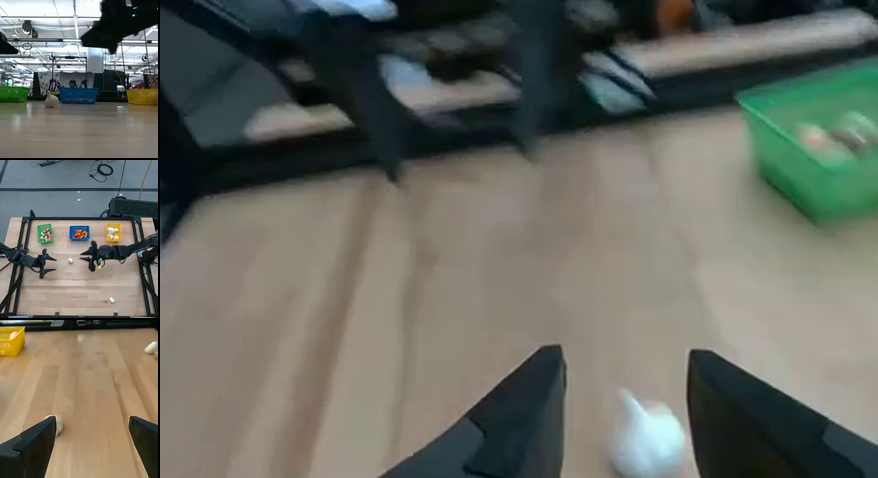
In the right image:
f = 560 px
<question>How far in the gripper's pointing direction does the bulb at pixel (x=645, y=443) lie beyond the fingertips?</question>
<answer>~11.5 centimetres</answer>
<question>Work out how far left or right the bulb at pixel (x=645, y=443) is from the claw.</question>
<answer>Right 2.1 centimetres</answer>
